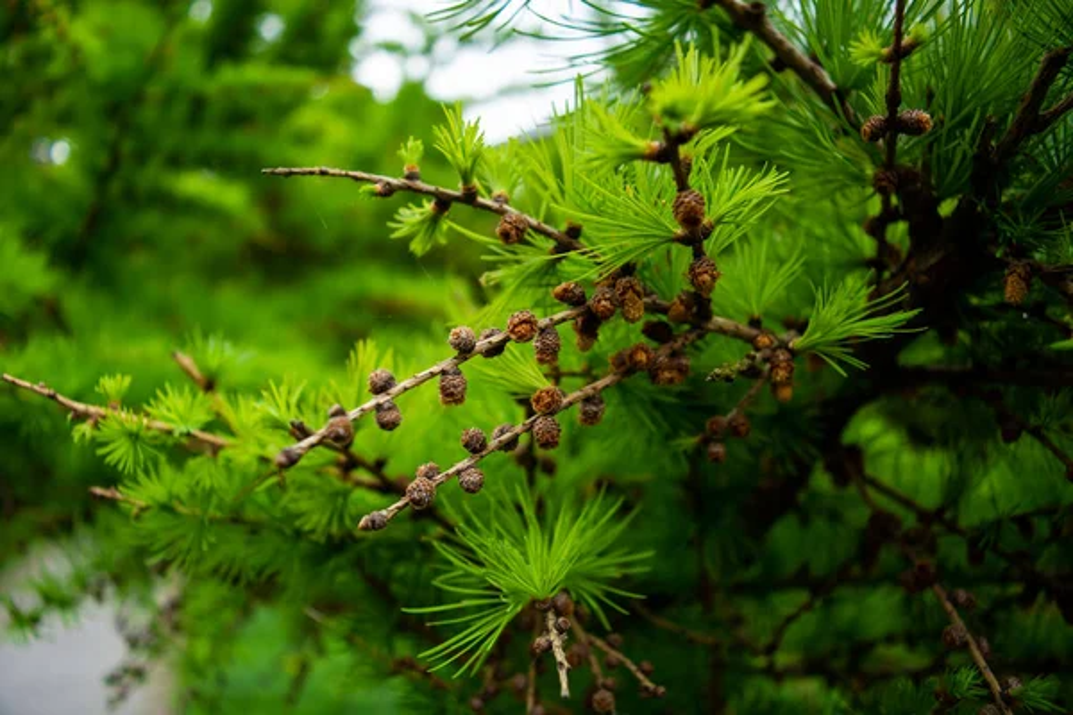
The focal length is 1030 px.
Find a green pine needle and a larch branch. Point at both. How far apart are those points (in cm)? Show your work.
Green pine needle: pixel (526, 569), depth ≈ 27.0 cm
Larch branch: pixel (437, 195), depth ≈ 27.8 cm
Difference across the image ≈ 10.2 cm
Depth difference = 27.8 − 27.0 = 0.8 cm
Total distance = √(difference across the image² + depth difference²) = √(10.2² + 0.8²) = 10.2 cm
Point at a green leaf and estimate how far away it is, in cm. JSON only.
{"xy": [850, 322], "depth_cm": 27.5}
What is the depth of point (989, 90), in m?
0.292
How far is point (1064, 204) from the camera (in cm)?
29.7
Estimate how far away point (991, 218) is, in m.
0.297
